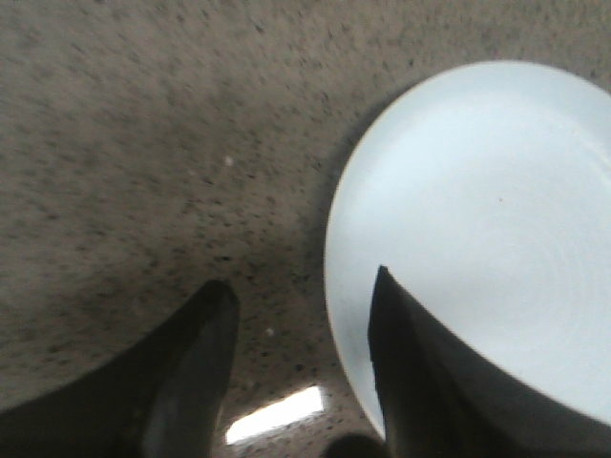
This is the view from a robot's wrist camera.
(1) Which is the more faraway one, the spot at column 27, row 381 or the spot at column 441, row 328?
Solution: That's the spot at column 27, row 381.
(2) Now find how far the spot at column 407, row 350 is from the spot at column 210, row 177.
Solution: Best guess: 4.6 in.
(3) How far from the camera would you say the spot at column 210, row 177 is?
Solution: Close to 7.4 in.
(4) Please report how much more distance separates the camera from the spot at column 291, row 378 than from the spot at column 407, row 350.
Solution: About 3.3 in.
